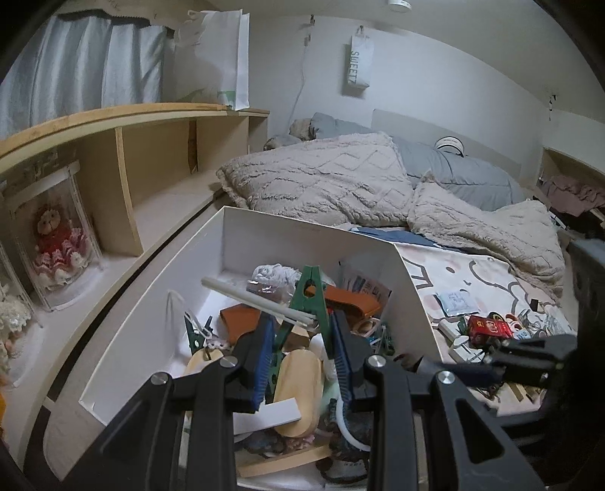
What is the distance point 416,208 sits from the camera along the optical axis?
2.228ft

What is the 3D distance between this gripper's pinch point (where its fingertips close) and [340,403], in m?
0.093

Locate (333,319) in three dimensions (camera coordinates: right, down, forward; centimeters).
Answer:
(1.6, 2.9, 10.9)

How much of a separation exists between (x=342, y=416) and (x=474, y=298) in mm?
435

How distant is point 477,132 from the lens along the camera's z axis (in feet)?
3.073

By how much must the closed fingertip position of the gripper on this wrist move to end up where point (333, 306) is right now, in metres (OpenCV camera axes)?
(0.040, 0.022, 0.144)

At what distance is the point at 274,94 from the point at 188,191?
777 millimetres

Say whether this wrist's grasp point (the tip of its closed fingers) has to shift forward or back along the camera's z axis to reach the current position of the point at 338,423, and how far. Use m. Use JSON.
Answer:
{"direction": "forward", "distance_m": 0.020}

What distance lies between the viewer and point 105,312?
28.3cm

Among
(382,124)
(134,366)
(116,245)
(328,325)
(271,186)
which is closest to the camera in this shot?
(328,325)

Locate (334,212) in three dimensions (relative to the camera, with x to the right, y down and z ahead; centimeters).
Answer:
(8.5, -11.6, 56.3)

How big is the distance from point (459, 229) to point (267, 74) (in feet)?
3.869

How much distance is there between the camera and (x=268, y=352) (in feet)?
0.313

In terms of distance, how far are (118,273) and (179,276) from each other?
0.730ft

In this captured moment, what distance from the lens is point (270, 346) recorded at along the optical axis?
10.2 cm

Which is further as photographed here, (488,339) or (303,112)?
(303,112)

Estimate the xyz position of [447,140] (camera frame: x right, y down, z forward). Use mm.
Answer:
(749, -605, 891)

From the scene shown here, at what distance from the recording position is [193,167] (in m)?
0.910

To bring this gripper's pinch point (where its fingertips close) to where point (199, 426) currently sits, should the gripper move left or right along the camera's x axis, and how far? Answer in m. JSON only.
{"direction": "left", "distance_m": 0.027}

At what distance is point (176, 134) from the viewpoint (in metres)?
0.712

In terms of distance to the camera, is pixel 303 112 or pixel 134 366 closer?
pixel 134 366

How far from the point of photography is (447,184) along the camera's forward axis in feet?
2.714

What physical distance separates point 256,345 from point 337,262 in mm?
273

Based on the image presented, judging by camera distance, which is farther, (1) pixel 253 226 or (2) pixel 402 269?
(1) pixel 253 226

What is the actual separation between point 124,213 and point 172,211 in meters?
0.234

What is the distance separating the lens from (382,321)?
0.957 feet

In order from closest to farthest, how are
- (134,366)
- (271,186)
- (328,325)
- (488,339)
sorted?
(328,325) → (134,366) → (488,339) → (271,186)
